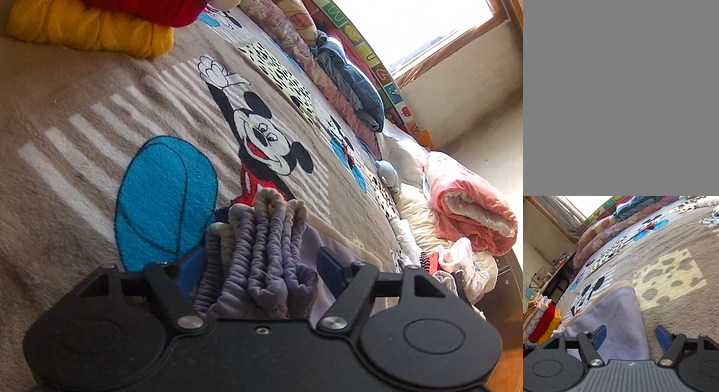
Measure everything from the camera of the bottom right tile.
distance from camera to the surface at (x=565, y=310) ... 0.55m
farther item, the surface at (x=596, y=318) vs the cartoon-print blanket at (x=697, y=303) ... the surface at (x=596, y=318)
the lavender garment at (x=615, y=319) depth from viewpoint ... 0.17m
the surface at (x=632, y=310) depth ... 0.18m
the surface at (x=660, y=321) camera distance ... 0.15m
